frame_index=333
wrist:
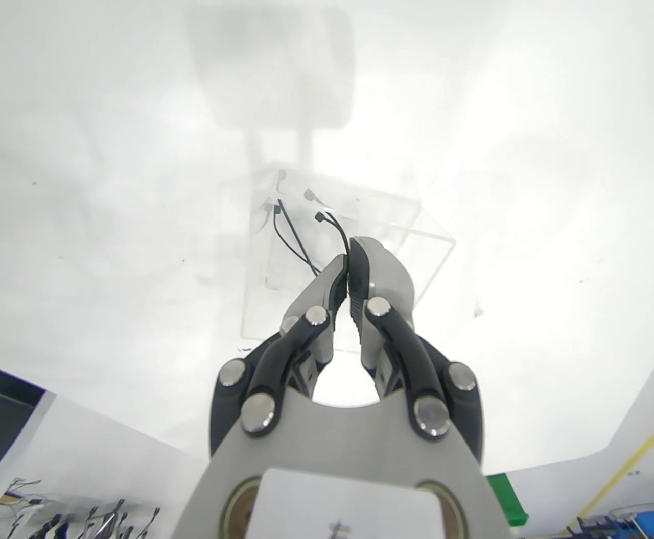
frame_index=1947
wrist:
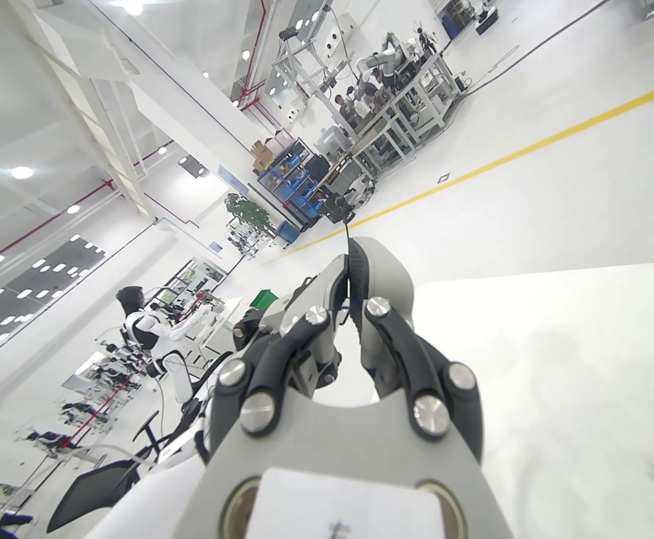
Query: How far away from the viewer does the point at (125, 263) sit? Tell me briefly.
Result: I'd estimate 673.9cm.
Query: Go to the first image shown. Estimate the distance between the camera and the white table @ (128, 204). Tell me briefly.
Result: It's 13.0cm away.
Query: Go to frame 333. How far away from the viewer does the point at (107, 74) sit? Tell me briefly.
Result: It's about 9.9cm away.
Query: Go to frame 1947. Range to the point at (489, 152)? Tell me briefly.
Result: 206.7cm, roughly.
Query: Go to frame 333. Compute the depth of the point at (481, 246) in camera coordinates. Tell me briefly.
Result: Maybe 15.8cm.
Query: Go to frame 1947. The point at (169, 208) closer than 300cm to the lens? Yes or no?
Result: no
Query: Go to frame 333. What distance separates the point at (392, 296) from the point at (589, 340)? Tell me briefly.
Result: It's about 26.5cm.
